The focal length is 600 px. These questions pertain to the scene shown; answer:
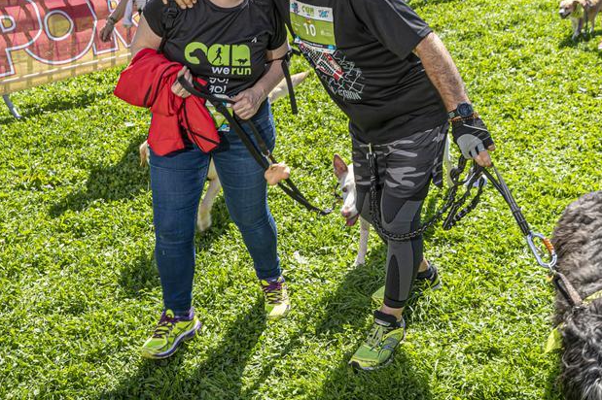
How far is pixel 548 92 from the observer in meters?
7.30

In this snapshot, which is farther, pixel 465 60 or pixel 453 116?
pixel 465 60

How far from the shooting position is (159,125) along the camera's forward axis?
3.59 m

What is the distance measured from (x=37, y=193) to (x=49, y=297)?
1.81 meters

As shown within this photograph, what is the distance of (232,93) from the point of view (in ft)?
12.2

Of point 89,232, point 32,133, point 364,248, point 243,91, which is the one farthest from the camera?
point 32,133

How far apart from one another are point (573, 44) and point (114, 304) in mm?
7513

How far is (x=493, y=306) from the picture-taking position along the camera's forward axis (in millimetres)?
4213

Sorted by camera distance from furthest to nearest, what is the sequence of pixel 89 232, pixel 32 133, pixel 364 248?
pixel 32 133
pixel 89 232
pixel 364 248

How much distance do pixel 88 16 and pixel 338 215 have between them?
17.5 ft

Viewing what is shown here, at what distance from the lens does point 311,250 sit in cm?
512

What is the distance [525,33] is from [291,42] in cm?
707

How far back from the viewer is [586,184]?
5296 millimetres

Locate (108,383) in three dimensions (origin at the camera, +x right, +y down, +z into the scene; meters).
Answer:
(-1.15, 1.12, 4.13)

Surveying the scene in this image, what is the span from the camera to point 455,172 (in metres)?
4.29

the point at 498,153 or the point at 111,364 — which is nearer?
the point at 111,364

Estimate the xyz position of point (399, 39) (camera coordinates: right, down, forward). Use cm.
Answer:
(49, -80, 291)

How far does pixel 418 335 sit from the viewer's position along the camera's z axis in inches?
161

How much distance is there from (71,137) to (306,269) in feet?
13.1

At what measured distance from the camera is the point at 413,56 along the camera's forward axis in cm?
317

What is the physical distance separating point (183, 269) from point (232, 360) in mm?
676

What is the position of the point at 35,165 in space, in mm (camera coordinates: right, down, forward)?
(-2744, -399, 6932)
